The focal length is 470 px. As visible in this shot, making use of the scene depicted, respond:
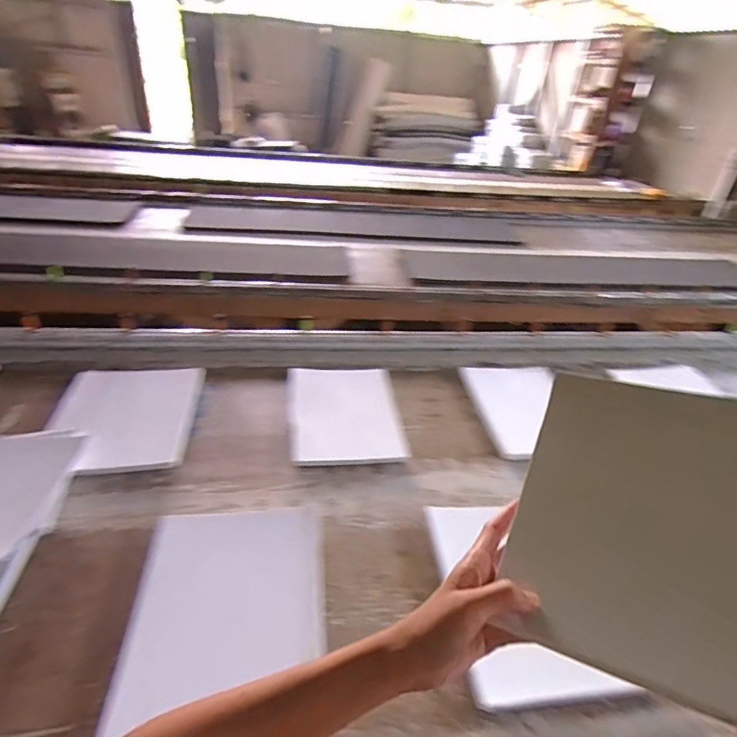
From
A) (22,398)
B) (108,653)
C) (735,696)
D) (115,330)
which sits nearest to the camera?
(735,696)

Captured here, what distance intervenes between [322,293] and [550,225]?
141.9cm

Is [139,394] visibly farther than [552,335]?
No

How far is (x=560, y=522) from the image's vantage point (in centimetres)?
37.6

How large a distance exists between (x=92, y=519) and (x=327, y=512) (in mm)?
325

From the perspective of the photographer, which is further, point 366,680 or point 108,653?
point 108,653

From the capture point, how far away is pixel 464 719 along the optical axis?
48.6cm

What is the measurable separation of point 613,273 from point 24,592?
194.0 centimetres

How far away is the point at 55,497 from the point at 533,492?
623 millimetres

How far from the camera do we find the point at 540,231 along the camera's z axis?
2255mm

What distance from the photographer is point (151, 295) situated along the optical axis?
4.578 feet

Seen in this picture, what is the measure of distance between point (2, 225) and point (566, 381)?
1.924 meters

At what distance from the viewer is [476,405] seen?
0.986 meters

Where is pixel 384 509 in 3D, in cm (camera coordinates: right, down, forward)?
(2.4, 21.2, 70.2)

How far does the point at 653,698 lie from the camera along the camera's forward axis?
1.693 feet

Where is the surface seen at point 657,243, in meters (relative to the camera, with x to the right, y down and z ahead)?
(1.409, -0.609, 2.280)

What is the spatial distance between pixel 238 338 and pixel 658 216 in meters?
2.383

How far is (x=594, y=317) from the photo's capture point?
1.542 m

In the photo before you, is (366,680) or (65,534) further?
(65,534)

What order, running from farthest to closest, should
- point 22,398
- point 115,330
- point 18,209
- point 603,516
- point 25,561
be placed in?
1. point 18,209
2. point 115,330
3. point 22,398
4. point 25,561
5. point 603,516

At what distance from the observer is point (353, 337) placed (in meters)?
1.091

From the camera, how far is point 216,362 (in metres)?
1.013

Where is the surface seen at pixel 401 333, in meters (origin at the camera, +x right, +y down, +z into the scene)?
(0.077, -0.084, 1.112)
